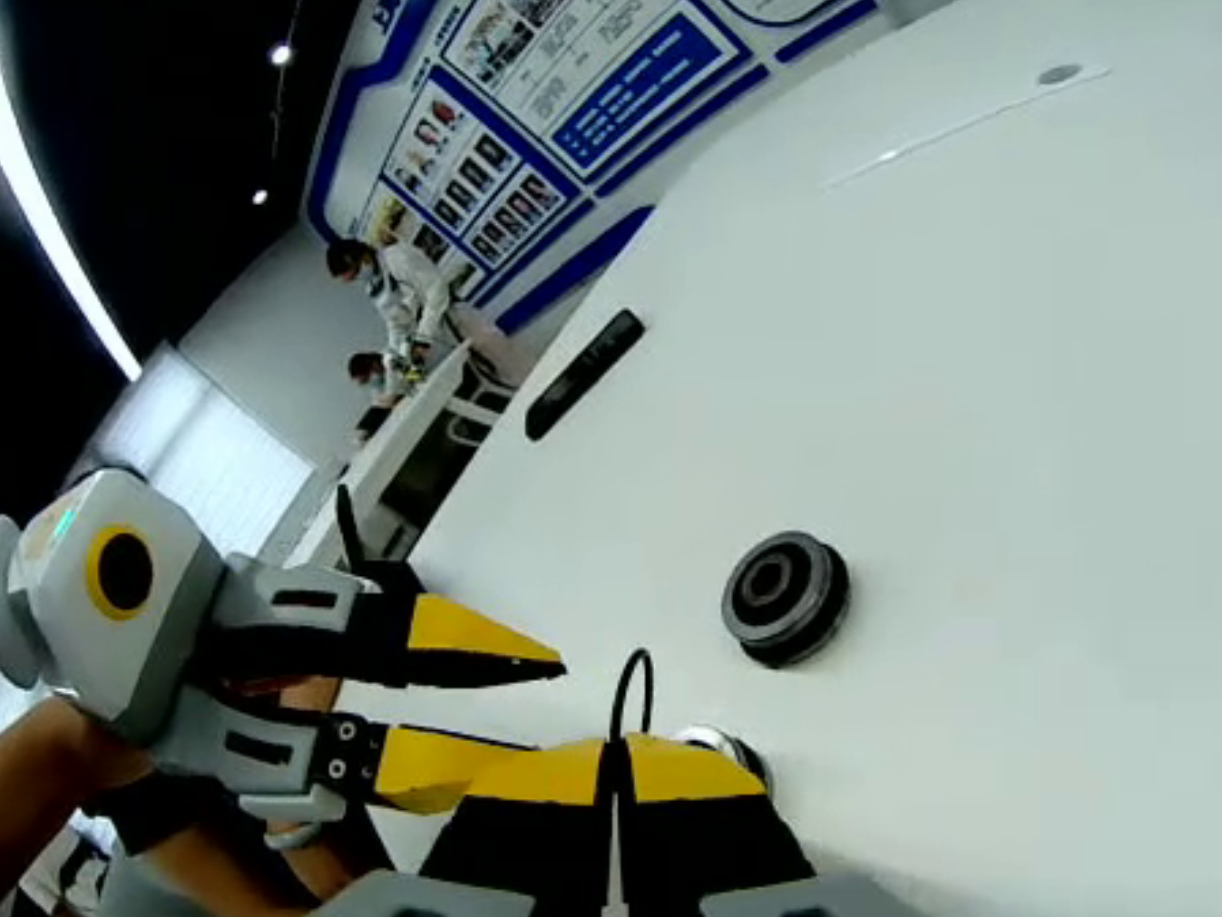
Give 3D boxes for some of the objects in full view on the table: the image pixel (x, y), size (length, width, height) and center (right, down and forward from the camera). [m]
- black metal pulley: [787, 594], [0.042, 0.038, 0.022], [0.059, 0.048, 0.182] m

